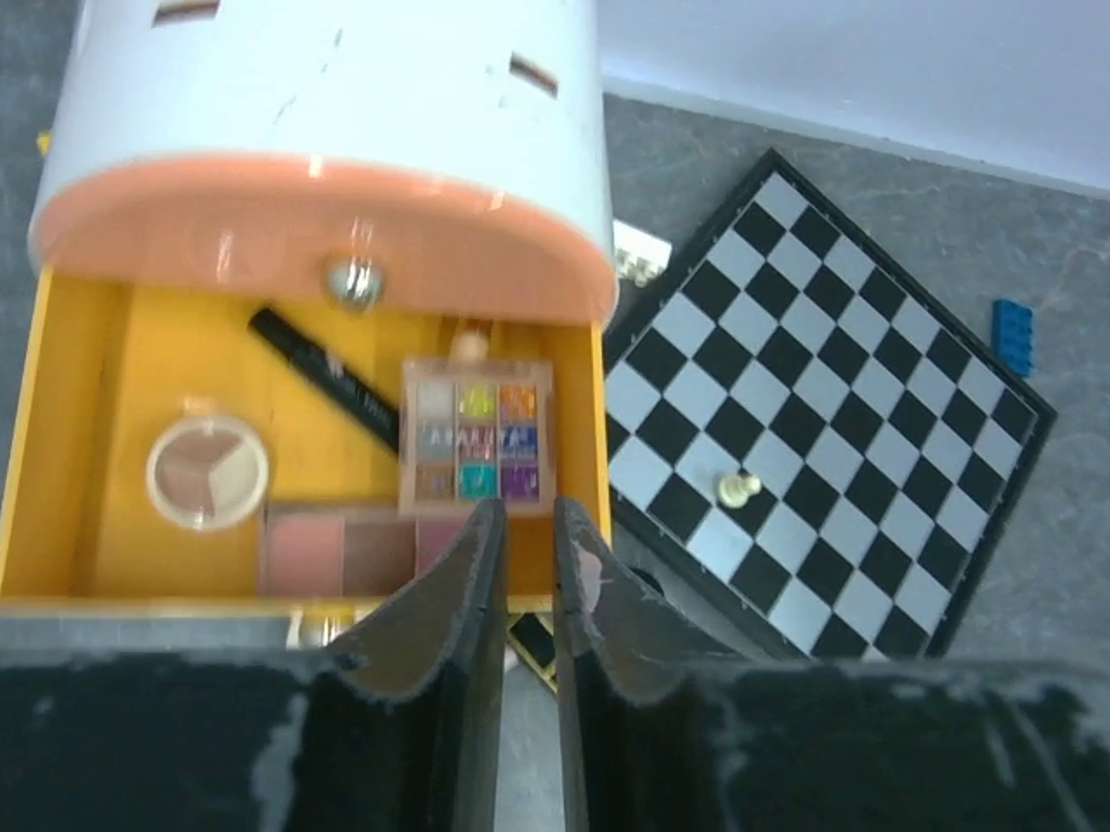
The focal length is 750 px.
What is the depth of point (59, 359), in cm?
28.1
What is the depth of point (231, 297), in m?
0.354
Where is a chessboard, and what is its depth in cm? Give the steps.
Location: (798, 373)
Endpoints: (647, 293), (975, 586)
Apparent span = √((975 − 647)² + (586 − 293)²) = 440 px
Actual span ≈ 31.4 cm
Depth = focal length × actual span ÷ apparent span = 750 × 31.4 ÷ 440 = 53.5 cm
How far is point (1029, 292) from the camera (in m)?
0.651
